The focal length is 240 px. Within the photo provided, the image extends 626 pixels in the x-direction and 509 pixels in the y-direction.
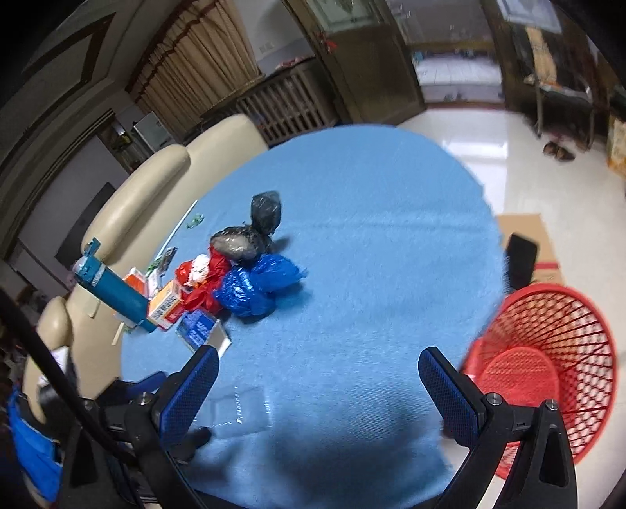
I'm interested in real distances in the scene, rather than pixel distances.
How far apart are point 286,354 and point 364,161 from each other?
1.201 ft

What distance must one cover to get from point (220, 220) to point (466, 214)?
51.0 centimetres

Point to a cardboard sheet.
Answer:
(523,224)

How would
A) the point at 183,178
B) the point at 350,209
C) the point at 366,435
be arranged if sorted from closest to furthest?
the point at 366,435 < the point at 350,209 < the point at 183,178

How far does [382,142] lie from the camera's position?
0.439 m

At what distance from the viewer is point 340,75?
129.3 cm

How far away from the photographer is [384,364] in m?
0.200

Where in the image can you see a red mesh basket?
[547, 376]

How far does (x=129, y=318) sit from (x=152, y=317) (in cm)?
8.2

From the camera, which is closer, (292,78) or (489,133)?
(489,133)

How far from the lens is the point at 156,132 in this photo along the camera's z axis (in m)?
2.949

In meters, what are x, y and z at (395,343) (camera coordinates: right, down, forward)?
(0.072, 0.062, 0.207)

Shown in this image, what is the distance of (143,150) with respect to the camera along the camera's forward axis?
3.053m

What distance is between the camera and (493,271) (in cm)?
20.0

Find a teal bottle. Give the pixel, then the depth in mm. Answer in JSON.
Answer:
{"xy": [113, 289], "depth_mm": 331}

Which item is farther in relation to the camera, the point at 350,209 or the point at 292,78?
the point at 292,78

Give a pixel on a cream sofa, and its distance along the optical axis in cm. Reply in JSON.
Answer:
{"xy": [148, 188], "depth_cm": 60.7}

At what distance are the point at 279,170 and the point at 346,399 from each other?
53.8cm

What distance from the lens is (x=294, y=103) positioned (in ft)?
5.581

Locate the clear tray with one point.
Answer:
[242,407]

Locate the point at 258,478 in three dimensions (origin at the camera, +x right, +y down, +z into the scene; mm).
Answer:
(-59, 203, 173)

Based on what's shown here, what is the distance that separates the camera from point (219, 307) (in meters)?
0.298
